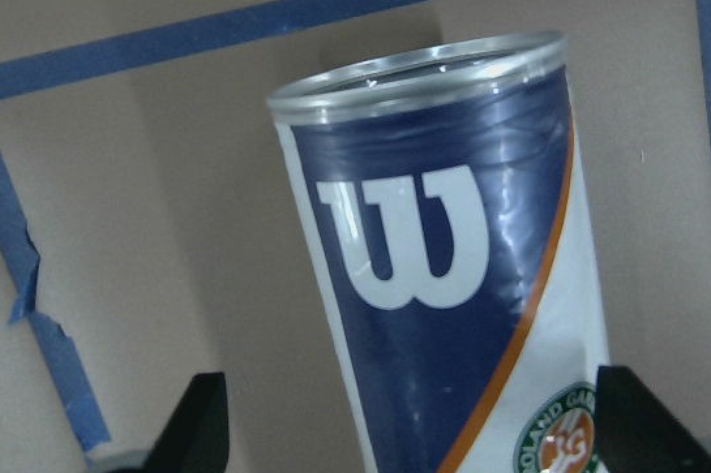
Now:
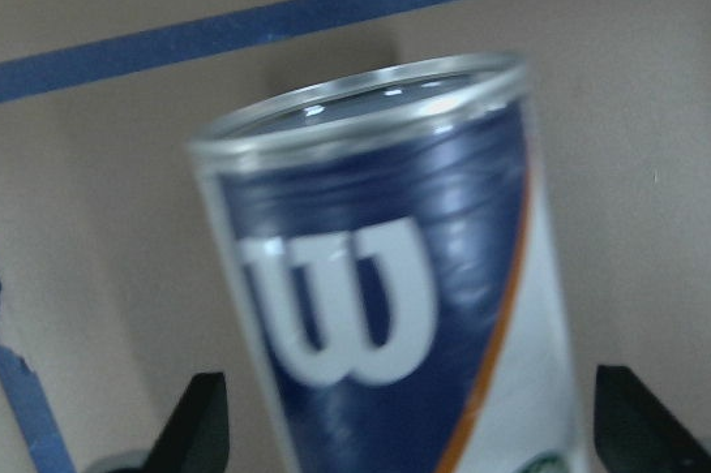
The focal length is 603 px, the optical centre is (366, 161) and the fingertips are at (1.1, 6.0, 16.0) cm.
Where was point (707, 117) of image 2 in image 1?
[690, 101]
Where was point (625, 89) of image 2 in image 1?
[613, 75]
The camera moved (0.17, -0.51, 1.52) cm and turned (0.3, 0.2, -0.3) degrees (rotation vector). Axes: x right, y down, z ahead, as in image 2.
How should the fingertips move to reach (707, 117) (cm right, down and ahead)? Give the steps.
In image 1: (690, 101)
Lens distortion: small
Corrected for the turn = (690, 101) rotated by (-0.3, -0.2, 0.3) degrees = (687, 106)
Disparity in x = 687 - 707 = -20 px
Pixels from centre = 687 - 366 = 321 px
Depth = (focal length * move right - pixels from centre * move ahead) / disparity = (603 * 0.17 - 321 * 1.52) / (-20) = (102.51 - 487.92) / (-20) = -385.41 / (-20) = 19.3 cm
Right of the camera = (x - centre x) * depth / focal length = (707 - 366) * 19.3 / 603 = 10.9 cm
Down from the camera = (y - centre y) * depth / focal length = (117 - 161) * 19.3 / 603 = -1.4 cm
Offset = (right, down, depth) - fingertips = (10.9, -1.4, 19.3) - (1.1, 6.0, 16.0) = (9.8, -7.4, 3.3) cm
Between the fingers? no
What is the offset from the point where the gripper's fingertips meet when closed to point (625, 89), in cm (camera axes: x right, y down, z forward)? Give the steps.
In image 1: (613, 75)
Lens distortion: small
Corrected for the turn = (613, 75) rotated by (-0.3, -0.2, 0.3) degrees = (611, 80)
Disparity in x = 611 - 625 = -14 px
Pixels from centre = 611 - 366 = 245 px
Depth = (focal length * move right - pixels from centre * move ahead) / disparity = (603 * 0.17 - 245 * 1.52) / (-14) = (102.51 - 372.4) / (-14) = -269.89 / (-14) = 19.3 cm
Right of the camera = (x - centre x) * depth / focal length = (625 - 366) * 19.3 / 603 = 8.3 cm
Down from the camera = (y - centre y) * depth / focal length = (89 - 161) * 19.3 / 603 = -2.3 cm
Offset = (right, down, depth) - fingertips = (8.3, -2.3, 19.3) - (1.1, 6.0, 16.0) = (7.2, -8.3, 3.3) cm
Between the fingers? no
